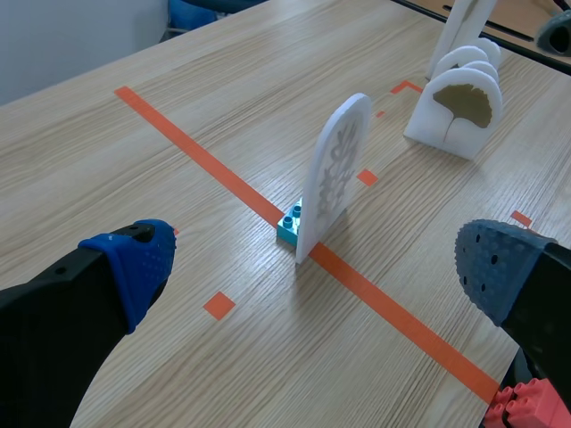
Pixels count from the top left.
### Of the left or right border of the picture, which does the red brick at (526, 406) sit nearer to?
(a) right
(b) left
a

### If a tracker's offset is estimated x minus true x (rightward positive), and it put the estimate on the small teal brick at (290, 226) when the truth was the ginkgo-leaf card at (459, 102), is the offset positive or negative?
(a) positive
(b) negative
b

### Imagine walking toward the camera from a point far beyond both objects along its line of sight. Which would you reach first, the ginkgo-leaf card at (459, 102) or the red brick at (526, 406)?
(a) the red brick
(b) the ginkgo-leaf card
b

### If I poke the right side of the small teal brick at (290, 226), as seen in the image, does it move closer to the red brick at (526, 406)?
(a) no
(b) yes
a

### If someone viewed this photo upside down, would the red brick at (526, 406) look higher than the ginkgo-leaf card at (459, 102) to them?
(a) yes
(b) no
a

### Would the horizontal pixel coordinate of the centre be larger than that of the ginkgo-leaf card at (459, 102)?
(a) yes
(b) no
b

